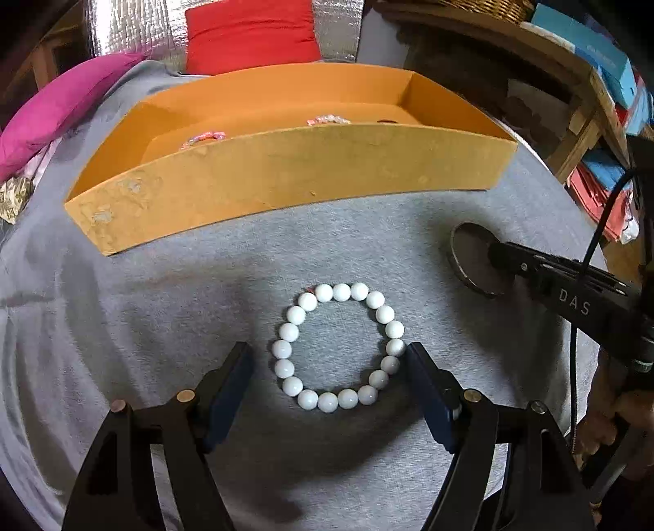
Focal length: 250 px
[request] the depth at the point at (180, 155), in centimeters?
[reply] 10.5cm.
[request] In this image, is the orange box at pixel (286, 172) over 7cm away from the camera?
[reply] Yep.
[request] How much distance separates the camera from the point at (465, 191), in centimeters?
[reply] 19.6cm.
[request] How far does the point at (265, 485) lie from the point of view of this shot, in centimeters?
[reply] 8.6cm.
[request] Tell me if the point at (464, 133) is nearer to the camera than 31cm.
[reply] Yep.
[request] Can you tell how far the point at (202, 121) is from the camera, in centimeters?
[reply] 23.9cm.
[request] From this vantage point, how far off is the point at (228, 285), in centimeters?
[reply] 13.5cm.
